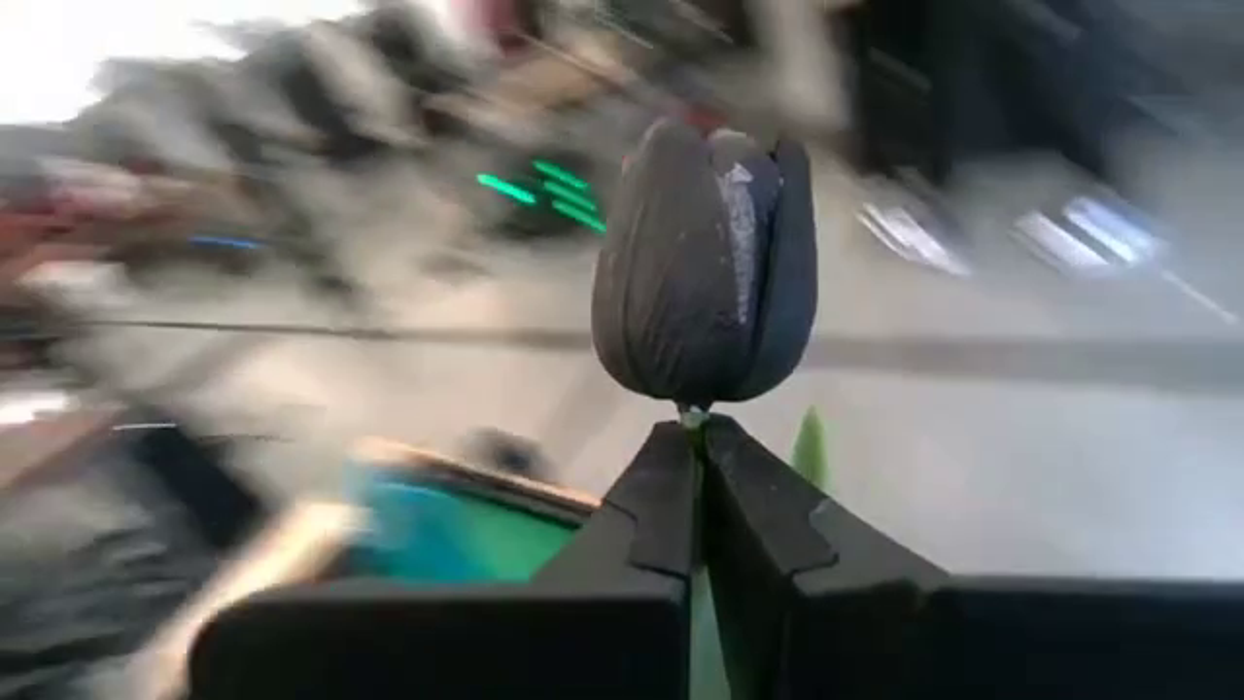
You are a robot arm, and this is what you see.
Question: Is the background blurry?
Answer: Yes, it's heavily blurred.

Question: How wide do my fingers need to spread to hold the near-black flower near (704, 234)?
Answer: roughly 1.4 inches

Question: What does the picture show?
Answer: A black gripper holds a dark, tulip-shaped flower by its green stem in front of a motion-blurred, cluttered room.

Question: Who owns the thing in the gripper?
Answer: Can't tell from the photo.

